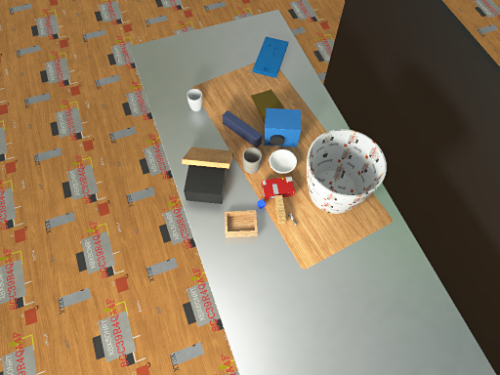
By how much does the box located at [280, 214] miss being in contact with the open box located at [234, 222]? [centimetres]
5.9 cm.
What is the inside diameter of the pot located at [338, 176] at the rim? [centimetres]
18.9 cm.
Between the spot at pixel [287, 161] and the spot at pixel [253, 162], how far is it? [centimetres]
12.3 cm.
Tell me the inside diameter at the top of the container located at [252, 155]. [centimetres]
4.7 cm.
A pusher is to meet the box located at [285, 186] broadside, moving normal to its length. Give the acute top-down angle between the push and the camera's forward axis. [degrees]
9 deg.
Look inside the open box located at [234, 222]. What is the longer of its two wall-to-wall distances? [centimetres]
7.3 cm.
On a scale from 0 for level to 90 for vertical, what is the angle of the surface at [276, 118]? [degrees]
0 deg.
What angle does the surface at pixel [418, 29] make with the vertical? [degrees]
0 deg.
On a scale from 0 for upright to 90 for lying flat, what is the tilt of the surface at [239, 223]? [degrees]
90 deg.
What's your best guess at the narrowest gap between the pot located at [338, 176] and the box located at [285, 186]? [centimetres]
3.7 cm.
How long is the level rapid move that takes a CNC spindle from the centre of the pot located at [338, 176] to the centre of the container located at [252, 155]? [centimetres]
24.8 cm.
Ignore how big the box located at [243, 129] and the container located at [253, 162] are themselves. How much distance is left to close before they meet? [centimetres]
3.8 cm.
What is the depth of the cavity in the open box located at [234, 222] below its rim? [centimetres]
2.2 cm.
